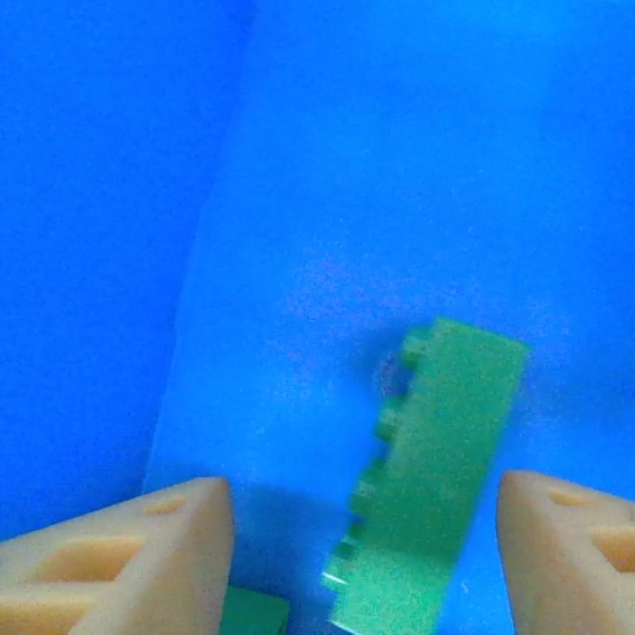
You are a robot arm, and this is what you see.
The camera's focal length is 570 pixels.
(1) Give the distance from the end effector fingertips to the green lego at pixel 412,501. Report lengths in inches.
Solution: From the end effector fingertips to the green lego at pixel 412,501 it is 0.6 inches.
